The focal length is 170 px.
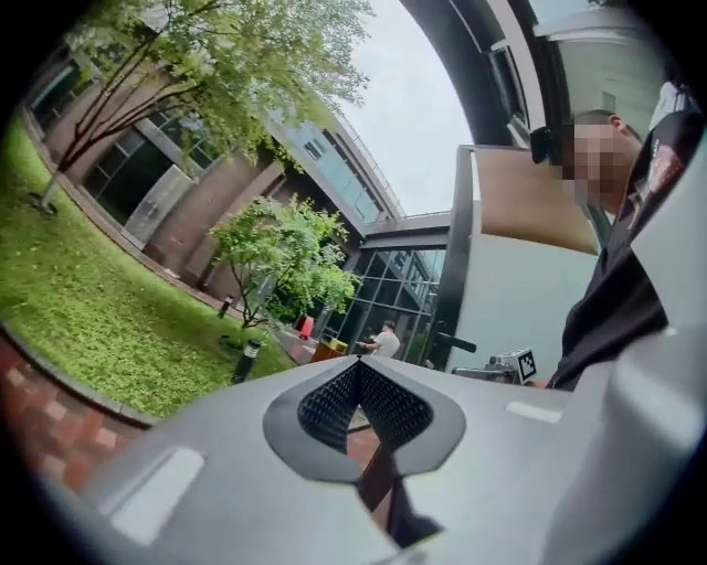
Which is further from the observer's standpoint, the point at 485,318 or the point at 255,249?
the point at 255,249

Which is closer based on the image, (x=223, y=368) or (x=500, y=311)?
(x=500, y=311)

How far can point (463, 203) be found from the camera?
0.67 meters

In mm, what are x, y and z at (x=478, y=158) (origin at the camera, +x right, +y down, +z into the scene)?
(772, -771, 759)

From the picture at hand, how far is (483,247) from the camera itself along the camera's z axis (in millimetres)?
540

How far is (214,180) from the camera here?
3.88 meters

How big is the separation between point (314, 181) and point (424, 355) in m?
7.22

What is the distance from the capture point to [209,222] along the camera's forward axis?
13.192 ft

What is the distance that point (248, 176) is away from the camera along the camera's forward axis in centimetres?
460.9

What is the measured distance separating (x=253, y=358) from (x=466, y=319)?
174.8 centimetres

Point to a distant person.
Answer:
(383, 341)

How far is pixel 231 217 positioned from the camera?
206.5 centimetres

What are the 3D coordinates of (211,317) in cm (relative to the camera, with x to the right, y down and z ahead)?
(-291.3, 73.8, 272.3)

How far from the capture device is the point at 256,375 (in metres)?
1.79

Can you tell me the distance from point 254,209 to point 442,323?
2734mm

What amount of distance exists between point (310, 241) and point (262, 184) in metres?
4.64

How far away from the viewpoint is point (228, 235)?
75.45 inches

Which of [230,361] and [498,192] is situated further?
[230,361]
